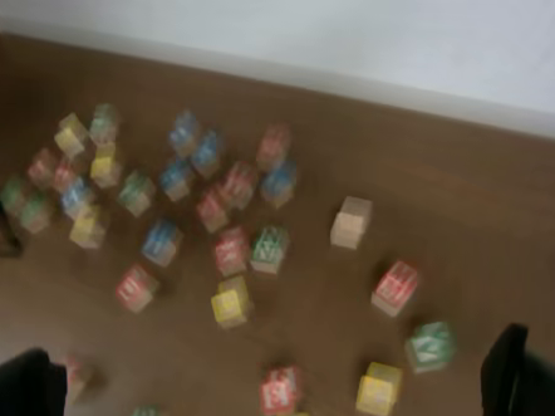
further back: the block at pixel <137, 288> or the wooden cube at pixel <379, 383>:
The block
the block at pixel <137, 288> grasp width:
47 mm
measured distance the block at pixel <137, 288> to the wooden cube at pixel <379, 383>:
295 mm
